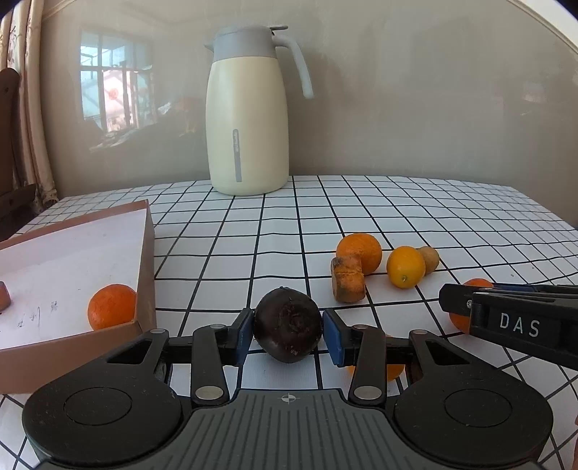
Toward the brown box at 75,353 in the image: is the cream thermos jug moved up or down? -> Down
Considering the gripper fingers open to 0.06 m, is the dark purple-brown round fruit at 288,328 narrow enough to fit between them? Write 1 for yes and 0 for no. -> 1
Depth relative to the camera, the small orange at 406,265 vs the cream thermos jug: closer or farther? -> Closer
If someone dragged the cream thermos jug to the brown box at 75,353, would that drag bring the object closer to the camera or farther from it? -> Closer
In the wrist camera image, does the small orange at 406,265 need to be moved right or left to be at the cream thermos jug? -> Left
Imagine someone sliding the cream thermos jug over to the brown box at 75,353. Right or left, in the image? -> Left
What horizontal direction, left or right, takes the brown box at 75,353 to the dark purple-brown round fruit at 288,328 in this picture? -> Right
